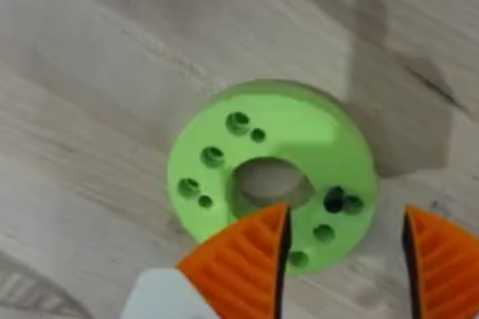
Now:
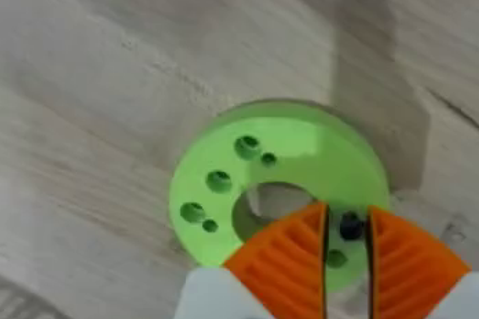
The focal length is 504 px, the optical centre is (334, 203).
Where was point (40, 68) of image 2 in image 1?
[49, 55]
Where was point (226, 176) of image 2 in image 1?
[219, 152]
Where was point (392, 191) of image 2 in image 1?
[378, 169]
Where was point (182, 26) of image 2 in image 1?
[177, 13]
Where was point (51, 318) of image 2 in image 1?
[59, 301]
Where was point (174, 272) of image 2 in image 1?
[172, 253]
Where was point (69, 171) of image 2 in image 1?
[75, 154]
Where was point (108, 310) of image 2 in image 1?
[112, 292]
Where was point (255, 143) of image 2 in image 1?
[245, 120]
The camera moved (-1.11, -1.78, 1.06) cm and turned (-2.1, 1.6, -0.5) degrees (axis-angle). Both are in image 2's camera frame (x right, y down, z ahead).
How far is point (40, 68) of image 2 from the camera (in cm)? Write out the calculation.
Match in image 1: (49, 55)
Lens distortion: small
Without the rotation = (49, 55) rotated by (2.1, -1.6, 0.5) degrees = (28, 29)
Parallax in y = 29 - 68 = -39 px
Pixels from centre = 29 - 203 = -174 px
Depth = (focal length * move down - pixels from centre * move ahead) / parallax = (504 * (-1.78) - (-174) * 1.06) / (-39) = (-897.12 - (-184.44)) / (-39) = -712.68 / (-39) = 18.3 cm
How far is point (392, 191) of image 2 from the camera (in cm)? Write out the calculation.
Match in image 1: (378, 169)
Lens distortion: small
Without the rotation = (378, 169) rotated by (2.1, -1.6, 0.5) degrees = (364, 151)
Parallax in y = 151 - 191 = -40 px
Pixels from centre = 151 - 203 = -52 px
Depth = (focal length * move down - pixels from centre * move ahead) / parallax = (504 * (-1.78) - (-52) * 1.06) / (-40) = (-897.12 - (-55.12)) / (-40) = -842 / (-40) = 21.1 cm
